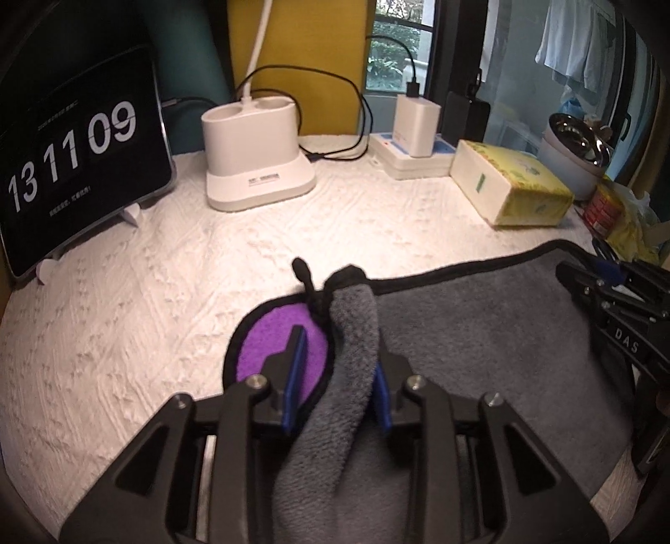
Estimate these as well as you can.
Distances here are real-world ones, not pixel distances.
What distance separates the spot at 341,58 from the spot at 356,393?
Approx. 26.9 centimetres
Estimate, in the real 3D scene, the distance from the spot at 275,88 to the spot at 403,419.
Approx. 27.6 centimetres
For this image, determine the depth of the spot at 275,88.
Approx. 20.4 centimetres
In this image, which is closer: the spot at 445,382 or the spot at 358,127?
The spot at 445,382
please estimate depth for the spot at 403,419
Approx. 6.5 centimetres
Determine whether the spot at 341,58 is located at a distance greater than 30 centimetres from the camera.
No
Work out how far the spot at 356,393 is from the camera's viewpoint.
Approx. 8.0 centimetres
